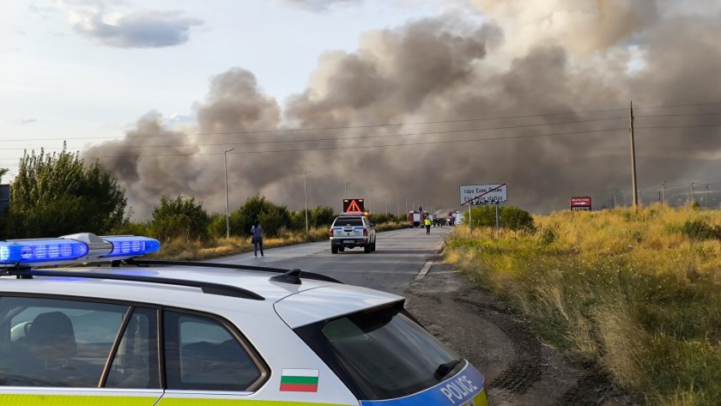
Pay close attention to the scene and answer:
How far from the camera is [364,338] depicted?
266cm

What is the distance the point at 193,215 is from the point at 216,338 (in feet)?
138

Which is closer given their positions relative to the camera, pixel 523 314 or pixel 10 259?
pixel 10 259

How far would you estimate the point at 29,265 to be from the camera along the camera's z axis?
3.26m

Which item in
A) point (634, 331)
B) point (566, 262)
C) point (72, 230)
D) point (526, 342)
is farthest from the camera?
point (72, 230)

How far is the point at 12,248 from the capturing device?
3.19 m

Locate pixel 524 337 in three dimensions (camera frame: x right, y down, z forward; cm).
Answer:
(219, 181, 891)

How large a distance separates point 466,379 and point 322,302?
0.74m

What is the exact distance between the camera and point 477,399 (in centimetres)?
284

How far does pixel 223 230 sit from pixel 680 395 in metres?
51.4

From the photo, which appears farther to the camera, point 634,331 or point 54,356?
point 634,331

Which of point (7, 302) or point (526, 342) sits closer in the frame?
point (7, 302)

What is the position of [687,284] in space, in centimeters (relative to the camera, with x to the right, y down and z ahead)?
(573, 143, 1162)

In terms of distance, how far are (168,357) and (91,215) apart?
30940 millimetres

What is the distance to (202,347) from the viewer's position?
8.64ft

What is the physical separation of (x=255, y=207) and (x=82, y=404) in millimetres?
56408

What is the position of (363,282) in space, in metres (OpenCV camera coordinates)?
(0.08, 2.10, 17.52)

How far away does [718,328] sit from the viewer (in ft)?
27.8

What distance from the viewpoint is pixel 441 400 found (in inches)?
100

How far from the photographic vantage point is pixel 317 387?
2.38 metres

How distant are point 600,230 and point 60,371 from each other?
93.4 feet

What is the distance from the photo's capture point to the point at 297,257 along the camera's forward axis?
1147 inches

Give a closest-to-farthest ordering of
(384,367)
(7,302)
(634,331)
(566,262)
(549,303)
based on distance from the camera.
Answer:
(384,367), (7,302), (634,331), (549,303), (566,262)
